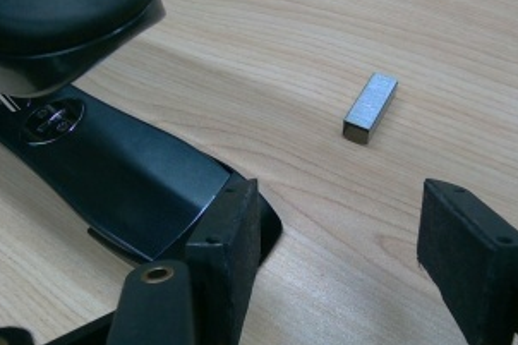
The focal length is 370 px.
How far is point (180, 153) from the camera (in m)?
0.15
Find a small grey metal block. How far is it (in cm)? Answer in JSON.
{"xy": [362, 119], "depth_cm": 16.3}
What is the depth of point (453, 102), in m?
0.18
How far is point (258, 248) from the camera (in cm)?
9.9
